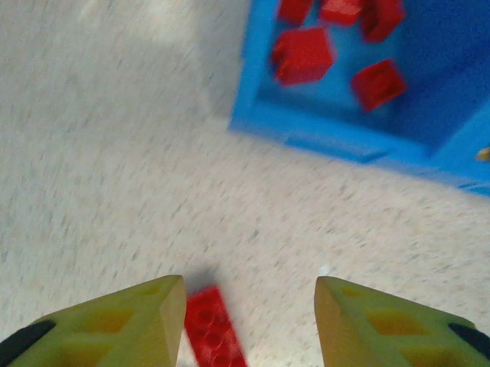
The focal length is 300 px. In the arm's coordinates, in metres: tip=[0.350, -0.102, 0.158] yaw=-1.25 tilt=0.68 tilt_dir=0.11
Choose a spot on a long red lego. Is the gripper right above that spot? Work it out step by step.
Long red lego: at (213, 339)
Where the gripper would land: (218, 261)
Error right in the image ≈ -0.004 m
Error up in the image ≈ -0.052 m
Image right, in the arm's axes = (cos(yaw), sin(yaw)) = (cos(-1.25), sin(-1.25)) = (0.315, -0.949)
Image up, in the arm's axes = (-sin(yaw), cos(yaw)) = (0.949, 0.315)
Move = error right × image right + error up × image up = -0.004 × (0.315, -0.949) + (-0.052) × (0.949, 0.315) = (-0.051, -0.013) m
Target = tip + move = (0.350, -0.102) + (-0.051, -0.013) = (0.299, -0.115) m
Length of the move = √((-0.051)² + (-0.013)²) = 0.053 m
Lined up (within 0.02 m)? 0.053 ≥ 0.02, so no
